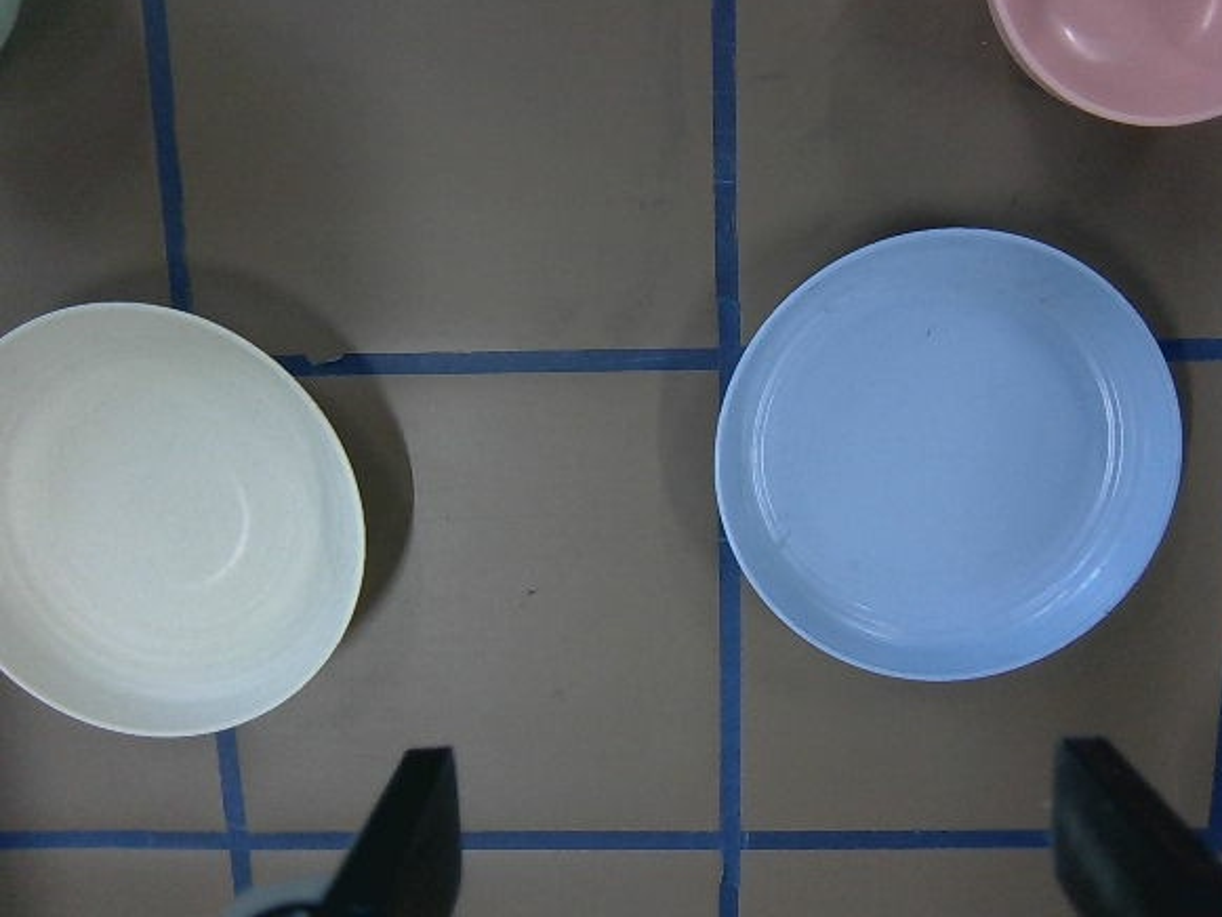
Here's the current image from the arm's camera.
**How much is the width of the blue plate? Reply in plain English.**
The width across the blue plate works out to 20.3 cm.

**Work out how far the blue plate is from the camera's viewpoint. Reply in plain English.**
In this image, the depth of the blue plate is roughly 44.6 cm.

